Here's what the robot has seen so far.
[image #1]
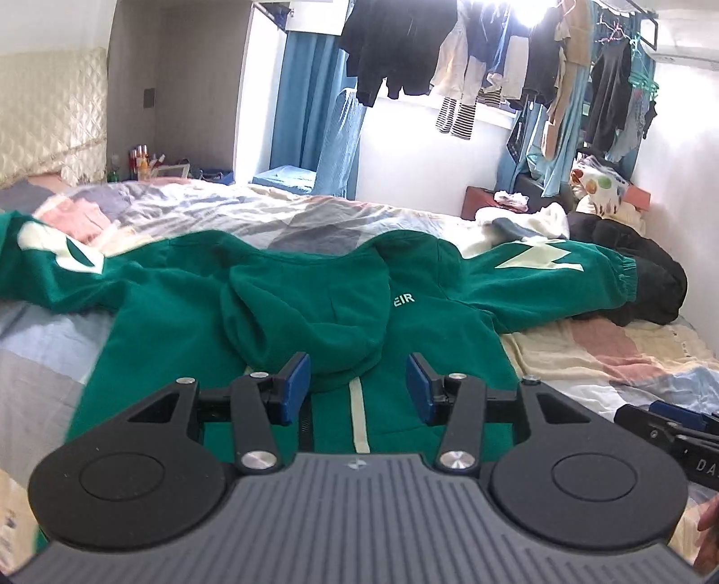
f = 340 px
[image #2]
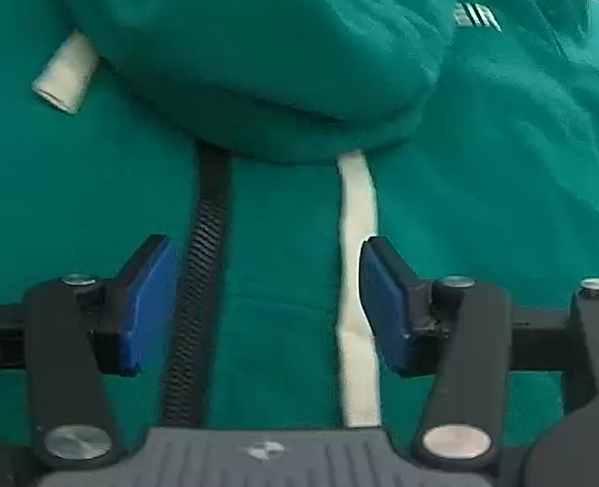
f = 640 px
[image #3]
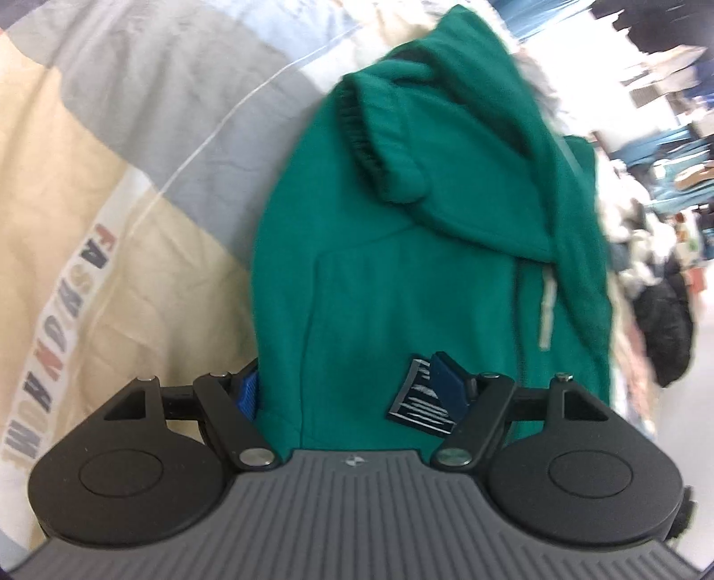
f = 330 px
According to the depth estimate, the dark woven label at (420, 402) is 198 mm from the camera.
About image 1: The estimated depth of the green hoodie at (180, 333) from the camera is 377 mm.
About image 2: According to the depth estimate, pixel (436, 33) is 305 mm from the camera.
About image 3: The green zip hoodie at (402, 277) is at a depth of 219 mm.
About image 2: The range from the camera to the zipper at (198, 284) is 194 mm.
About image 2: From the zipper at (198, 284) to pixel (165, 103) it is 68 mm.
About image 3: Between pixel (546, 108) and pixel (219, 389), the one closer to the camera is pixel (219, 389).
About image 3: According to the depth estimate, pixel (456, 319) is 235 mm from the camera.
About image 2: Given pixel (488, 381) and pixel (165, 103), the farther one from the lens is pixel (165, 103).
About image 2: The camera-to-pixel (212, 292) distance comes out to 195 mm.
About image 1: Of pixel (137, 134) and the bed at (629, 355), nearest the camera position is the bed at (629, 355).
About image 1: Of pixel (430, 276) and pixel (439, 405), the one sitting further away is pixel (430, 276).
